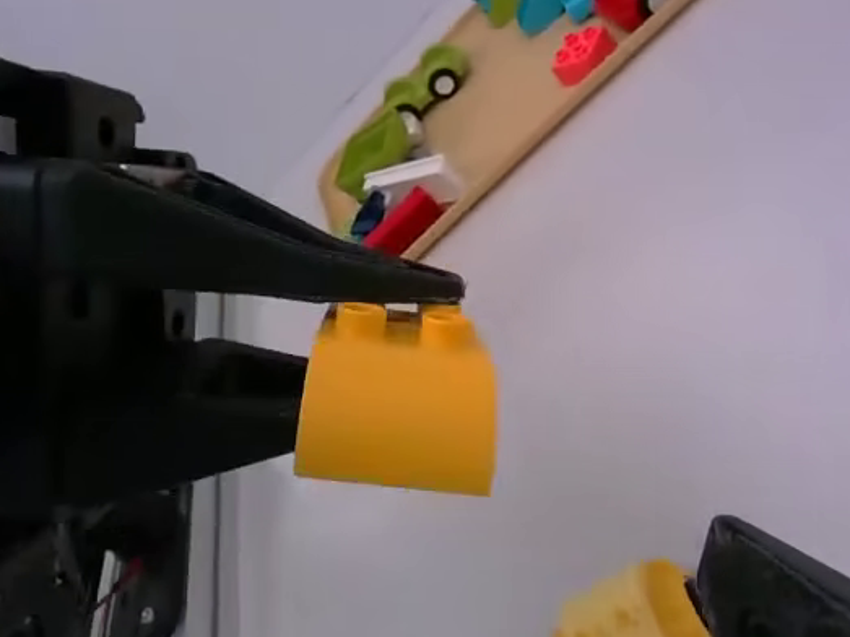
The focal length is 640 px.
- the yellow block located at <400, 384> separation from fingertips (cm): 3
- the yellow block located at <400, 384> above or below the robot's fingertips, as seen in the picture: above
